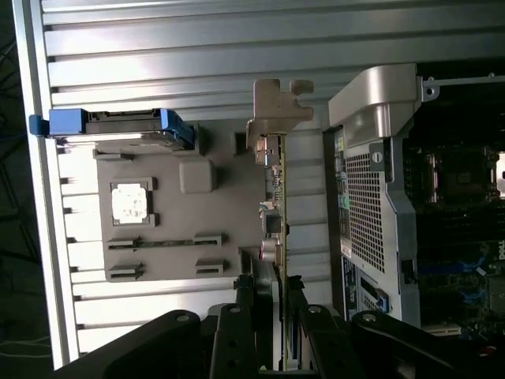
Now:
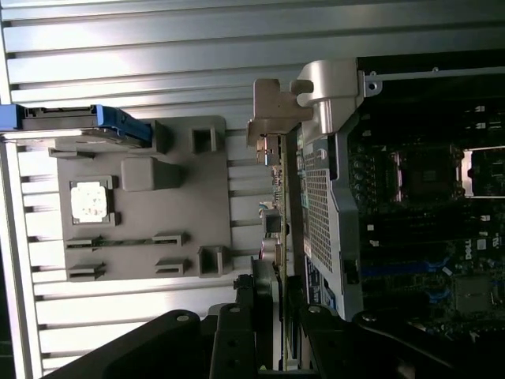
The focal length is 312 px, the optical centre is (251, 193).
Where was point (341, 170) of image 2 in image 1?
[396, 172]
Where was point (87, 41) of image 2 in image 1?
[126, 44]
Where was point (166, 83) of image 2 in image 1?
[205, 86]
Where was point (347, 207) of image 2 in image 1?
[405, 208]
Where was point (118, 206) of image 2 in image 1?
[157, 207]
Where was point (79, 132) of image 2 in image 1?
[139, 135]
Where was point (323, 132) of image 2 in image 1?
[380, 135]
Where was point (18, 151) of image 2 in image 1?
[58, 153]
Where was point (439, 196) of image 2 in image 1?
[473, 197]
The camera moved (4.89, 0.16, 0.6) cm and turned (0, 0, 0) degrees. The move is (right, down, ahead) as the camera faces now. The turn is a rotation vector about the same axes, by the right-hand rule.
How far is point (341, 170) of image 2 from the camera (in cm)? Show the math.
Same point in image 1: (396, 172)
Lens distortion: small
Without the rotation = (396, 172) rotated by (0, 0, 0) degrees = (396, 172)
Shift in x = 396 - 341 = 55 px
Pixels from centre = 396 - 251 = 145 px
Depth = (focal length × move right - pixels from centre × move ahead) / shift = (312 × 4.89 - 145 × 0.6) / 55 = (1525.68 - 87) / 55 = 1438.68 / 55 = 26.2 cm
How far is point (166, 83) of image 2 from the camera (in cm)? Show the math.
Same point in image 1: (205, 86)
Lens distortion: small
Without the rotation = (205, 86) rotated by (0, 0, 0) degrees = (205, 86)
Shift in x = 205 - 166 = 39 px
Pixels from centre = 205 - 251 = -46 px
Depth = (focal length × move right - pixels from centre × move ahead) / shift = (312 × 4.89 - (-46) × 0.6) / 39 = (1525.68 - (-27.6)) / 39 = 1553.28 / 39 = 39.8 cm
